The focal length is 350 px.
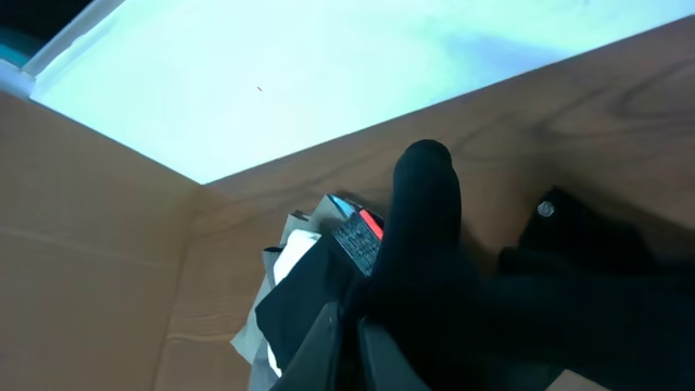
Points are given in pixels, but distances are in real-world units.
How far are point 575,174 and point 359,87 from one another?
319 millimetres

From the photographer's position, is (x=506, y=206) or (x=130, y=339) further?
(x=130, y=339)

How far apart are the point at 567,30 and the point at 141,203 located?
0.786 m

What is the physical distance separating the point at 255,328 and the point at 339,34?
43.7cm

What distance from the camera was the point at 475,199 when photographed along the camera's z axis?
479 mm

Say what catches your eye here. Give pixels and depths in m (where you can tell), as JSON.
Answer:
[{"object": "white wall", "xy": [325, 65], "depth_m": 0.513}, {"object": "shirt", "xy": [428, 239]}]

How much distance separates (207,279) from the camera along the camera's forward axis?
0.691m

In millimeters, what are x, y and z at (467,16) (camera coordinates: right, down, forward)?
(146, -222, 434)

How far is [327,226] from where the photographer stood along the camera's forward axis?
525 millimetres

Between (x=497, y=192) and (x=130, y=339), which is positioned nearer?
(x=497, y=192)

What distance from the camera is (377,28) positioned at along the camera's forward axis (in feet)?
1.493

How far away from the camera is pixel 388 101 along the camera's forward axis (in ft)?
1.879

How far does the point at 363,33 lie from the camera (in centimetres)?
46.3

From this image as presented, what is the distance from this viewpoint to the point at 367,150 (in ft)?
2.009

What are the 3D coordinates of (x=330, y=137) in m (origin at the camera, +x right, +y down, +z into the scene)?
(-0.036, -0.110, 0.664)

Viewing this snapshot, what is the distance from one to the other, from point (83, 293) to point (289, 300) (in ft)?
1.484

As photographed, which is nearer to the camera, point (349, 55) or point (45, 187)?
point (349, 55)

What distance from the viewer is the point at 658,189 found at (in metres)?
0.376
